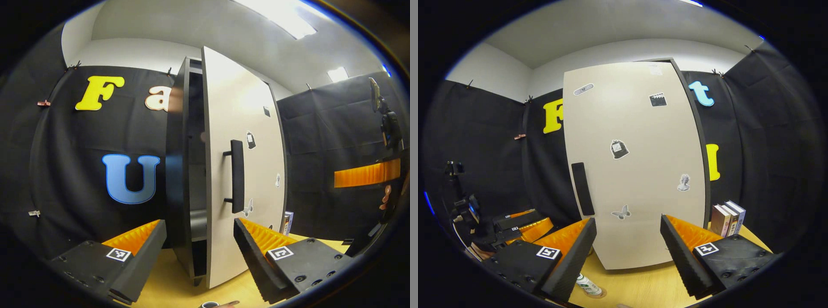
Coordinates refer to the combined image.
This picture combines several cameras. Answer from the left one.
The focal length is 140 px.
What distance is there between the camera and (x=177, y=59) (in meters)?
1.11

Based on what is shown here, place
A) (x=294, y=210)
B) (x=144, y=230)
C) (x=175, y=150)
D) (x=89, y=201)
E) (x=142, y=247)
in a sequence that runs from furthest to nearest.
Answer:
(x=294, y=210)
(x=89, y=201)
(x=175, y=150)
(x=144, y=230)
(x=142, y=247)

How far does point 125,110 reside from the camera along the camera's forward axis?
0.68 m

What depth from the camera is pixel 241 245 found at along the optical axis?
0.10 m

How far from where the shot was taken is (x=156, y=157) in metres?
0.72

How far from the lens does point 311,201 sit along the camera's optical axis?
976 mm

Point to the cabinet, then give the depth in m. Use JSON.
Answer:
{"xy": [177, 169], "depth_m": 0.369}

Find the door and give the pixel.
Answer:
(243,169)

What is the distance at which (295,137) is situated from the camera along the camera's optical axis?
3.650 feet

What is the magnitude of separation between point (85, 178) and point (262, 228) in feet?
2.50

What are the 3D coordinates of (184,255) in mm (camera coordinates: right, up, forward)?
(-56, -340, 317)

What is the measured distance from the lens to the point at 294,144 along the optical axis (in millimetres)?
1133

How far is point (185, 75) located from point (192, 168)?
1.425ft

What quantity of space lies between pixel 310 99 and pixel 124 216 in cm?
167.7

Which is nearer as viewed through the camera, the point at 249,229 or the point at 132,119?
the point at 249,229

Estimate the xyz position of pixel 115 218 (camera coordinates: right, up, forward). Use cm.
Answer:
(-46.2, -38.3, 56.1)

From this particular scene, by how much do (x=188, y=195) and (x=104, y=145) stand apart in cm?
56.4

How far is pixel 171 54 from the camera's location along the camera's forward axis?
1083mm

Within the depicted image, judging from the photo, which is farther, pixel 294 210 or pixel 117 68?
pixel 294 210
